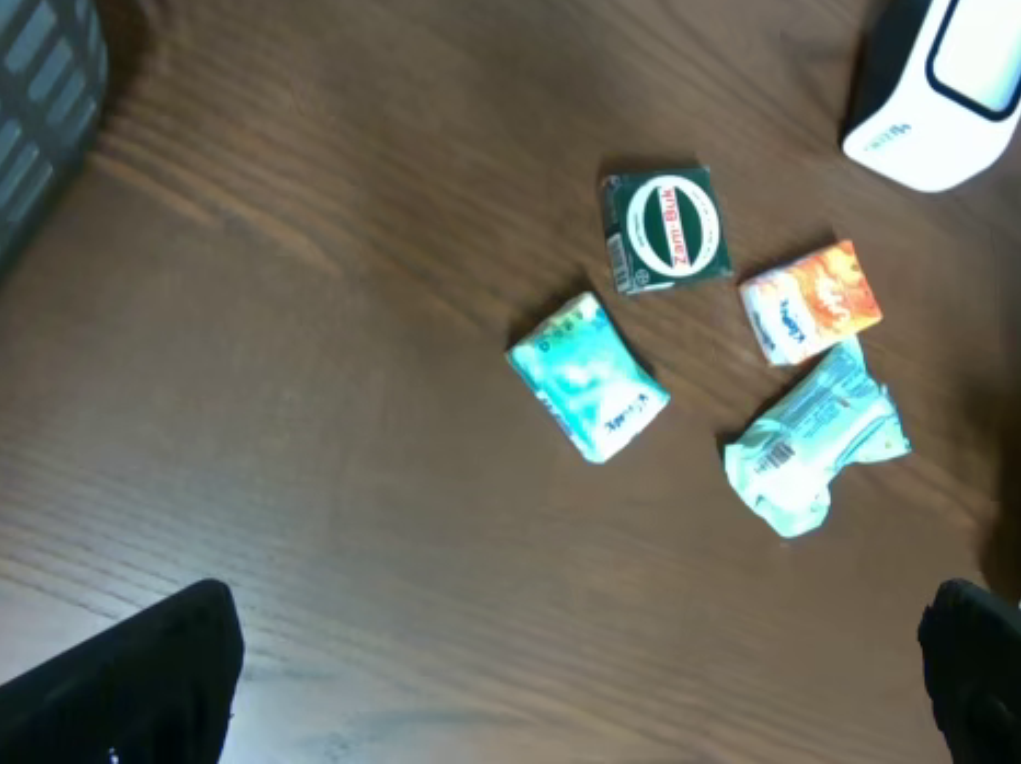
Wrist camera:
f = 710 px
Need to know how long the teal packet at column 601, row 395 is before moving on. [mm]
around 74 mm
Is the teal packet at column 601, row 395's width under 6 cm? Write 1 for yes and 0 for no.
1
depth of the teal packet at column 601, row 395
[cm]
36.0 cm.
